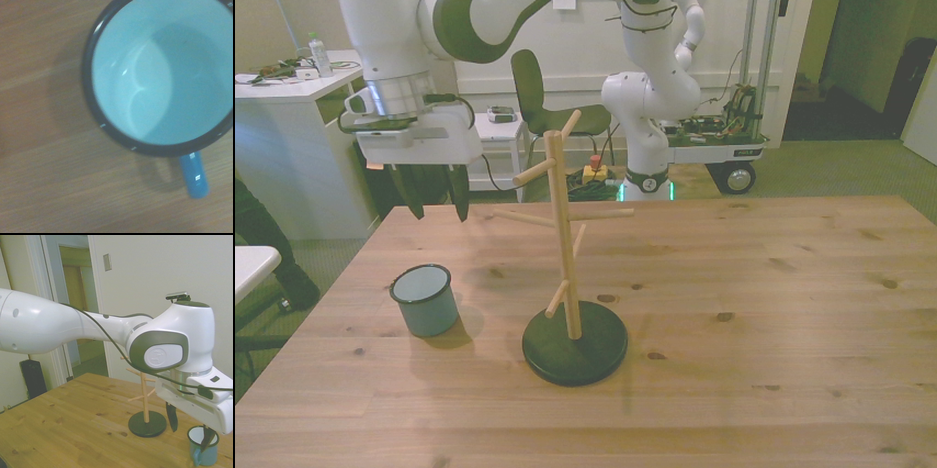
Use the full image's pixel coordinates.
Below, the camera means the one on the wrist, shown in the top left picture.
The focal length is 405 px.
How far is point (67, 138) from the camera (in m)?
0.291
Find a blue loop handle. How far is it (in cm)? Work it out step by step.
Pixel: (193, 175)
Edges: (184, 178), (205, 173)
Size in pixels = √((205 - 184)² + (178 - 173)²) = 22 px
Real size ≈ 1.4 cm
Depth = focal length · real size / size in pixels = 405 · 1.4 / 22 = 25.8 cm
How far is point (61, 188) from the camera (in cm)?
28.9
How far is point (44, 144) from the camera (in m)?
0.292
